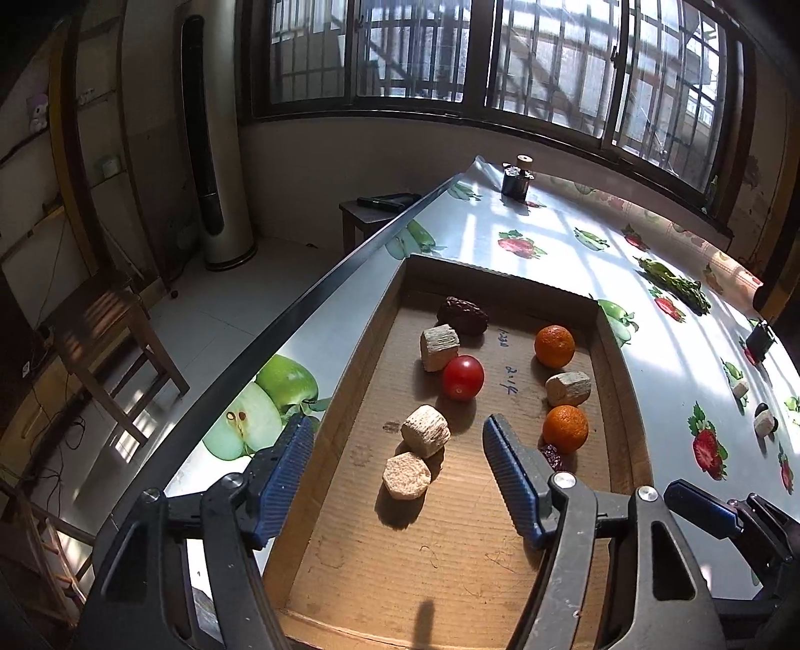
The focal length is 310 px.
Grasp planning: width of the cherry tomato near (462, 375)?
Approx. 2.9 centimetres
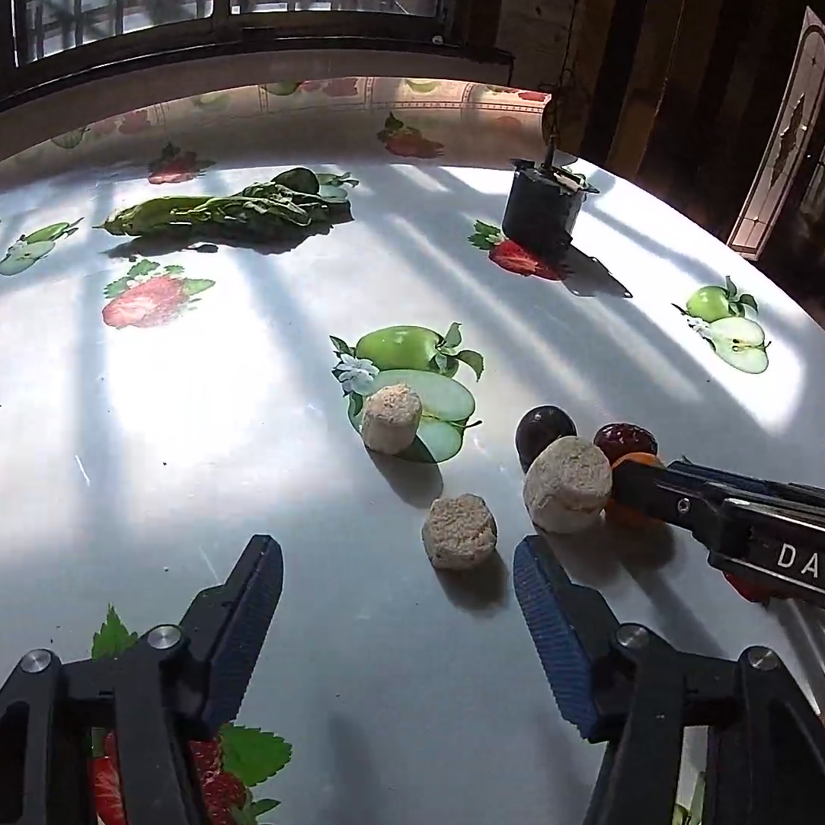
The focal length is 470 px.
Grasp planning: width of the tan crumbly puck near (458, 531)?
Approx. 2.7 centimetres
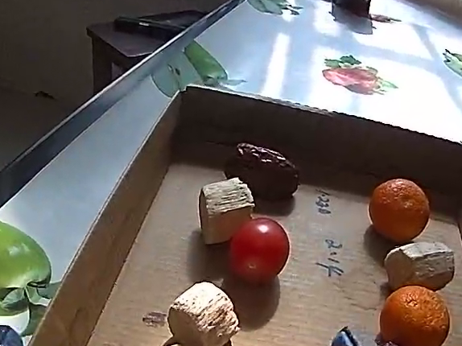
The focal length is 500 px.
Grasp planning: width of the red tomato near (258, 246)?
Approx. 2.8 centimetres
